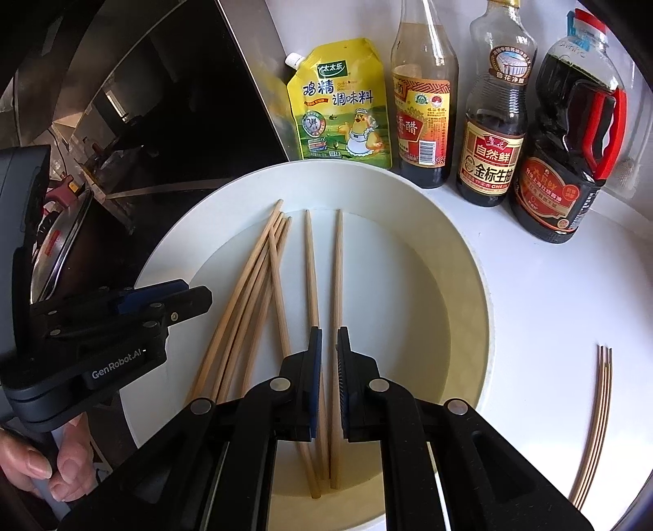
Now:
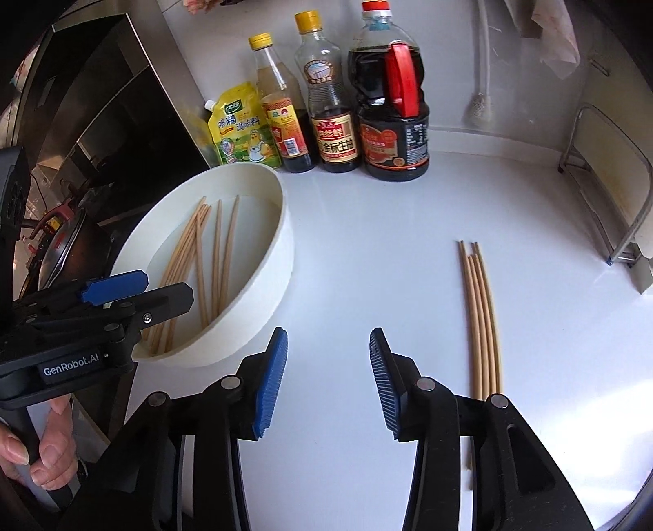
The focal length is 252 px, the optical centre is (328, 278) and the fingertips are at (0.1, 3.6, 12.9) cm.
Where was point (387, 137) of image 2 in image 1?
[568, 194]
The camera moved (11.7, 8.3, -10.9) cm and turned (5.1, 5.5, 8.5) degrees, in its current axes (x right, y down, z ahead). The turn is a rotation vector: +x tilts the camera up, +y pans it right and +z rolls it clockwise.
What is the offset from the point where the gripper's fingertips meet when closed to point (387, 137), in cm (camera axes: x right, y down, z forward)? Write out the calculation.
Same point in image 1: (568, 194)
Lens distortion: too large to triangulate
Depth by eye: about 27.5 cm
Right of the camera: about 7.5 cm
Down from the camera: about -17.7 cm
From the fingertips = (right, down, depth) - fingertips = (7.5, -17.7, 27.5) - (0.1, 3.6, 12.9) = (7.4, -21.3, 14.6) cm
Between the fingers? no
